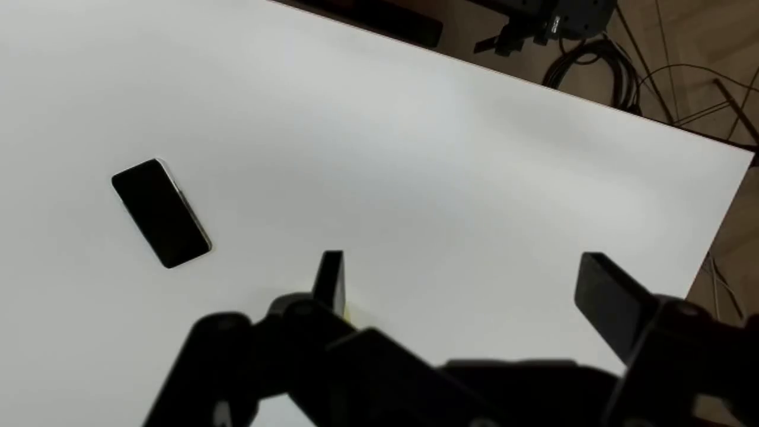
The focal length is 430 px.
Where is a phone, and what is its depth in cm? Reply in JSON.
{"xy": [151, 196], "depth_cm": 59.0}
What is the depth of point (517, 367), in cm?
9.7
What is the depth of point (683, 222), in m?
0.724
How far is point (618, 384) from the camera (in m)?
0.080
